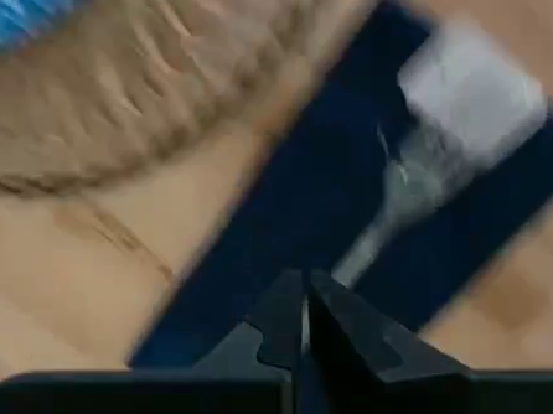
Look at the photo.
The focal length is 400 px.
[request] Dragging a cursor across the photo from the left edge to the right edge, which would it pass first, the wicker or the white tag at pixel (474,96)?
Options: the wicker | the white tag
[reply] the wicker
[request] To wedge a folded napkin into the gap between the wicker and the white tag at pixel (474,96), which side of the white tag at pixel (474,96) should it go against, from the camera's view: left or right?
Options: right | left
[reply] left
